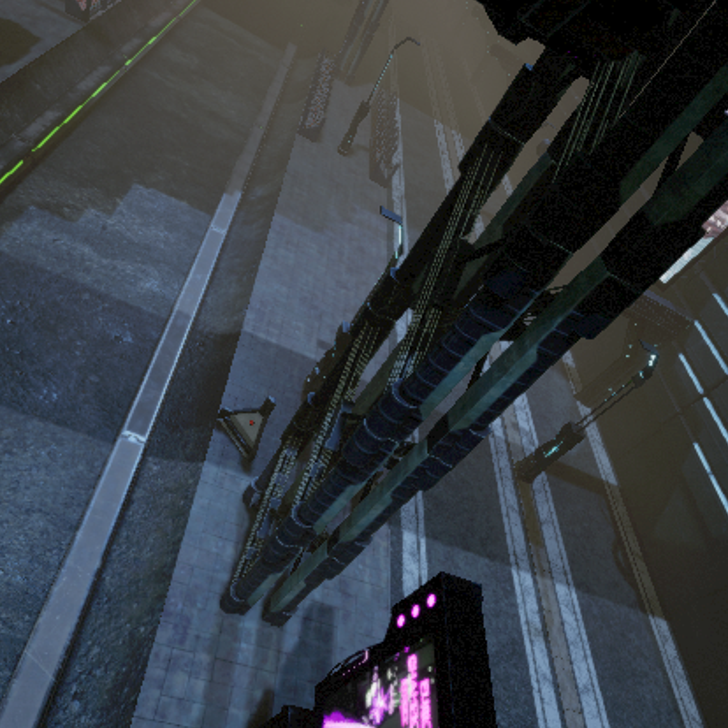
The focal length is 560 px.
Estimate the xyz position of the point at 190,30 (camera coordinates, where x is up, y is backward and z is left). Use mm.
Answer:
(18952, -34194, 10173)

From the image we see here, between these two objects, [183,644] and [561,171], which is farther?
[183,644]

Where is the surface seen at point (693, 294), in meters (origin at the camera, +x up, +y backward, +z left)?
(2.32, -21.88, -11.77)

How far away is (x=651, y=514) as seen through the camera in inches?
764

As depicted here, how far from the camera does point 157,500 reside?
12.3 metres

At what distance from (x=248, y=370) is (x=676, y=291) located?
55.0ft

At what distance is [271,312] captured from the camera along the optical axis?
1795 cm

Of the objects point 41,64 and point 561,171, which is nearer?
point 561,171

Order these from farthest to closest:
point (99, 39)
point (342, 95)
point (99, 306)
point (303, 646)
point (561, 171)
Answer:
1. point (342, 95)
2. point (99, 39)
3. point (99, 306)
4. point (303, 646)
5. point (561, 171)

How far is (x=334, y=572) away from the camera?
30.4 feet

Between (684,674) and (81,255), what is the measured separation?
21529 mm

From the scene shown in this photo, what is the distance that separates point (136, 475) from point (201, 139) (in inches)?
721

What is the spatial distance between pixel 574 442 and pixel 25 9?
26899 mm

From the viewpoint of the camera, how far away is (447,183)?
34.4m

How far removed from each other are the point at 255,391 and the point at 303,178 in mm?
13616

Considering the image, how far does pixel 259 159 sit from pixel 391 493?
23.0m

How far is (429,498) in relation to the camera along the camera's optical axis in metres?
15.7

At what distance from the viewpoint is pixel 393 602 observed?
12653mm

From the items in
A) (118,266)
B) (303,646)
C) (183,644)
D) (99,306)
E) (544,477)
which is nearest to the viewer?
(183,644)

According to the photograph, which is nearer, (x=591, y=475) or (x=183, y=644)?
(x=183, y=644)

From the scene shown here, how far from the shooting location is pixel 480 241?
8451mm

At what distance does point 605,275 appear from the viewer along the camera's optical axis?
18.4 ft

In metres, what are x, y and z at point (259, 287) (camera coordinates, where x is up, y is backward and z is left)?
(2.40, -18.53, 3.48)
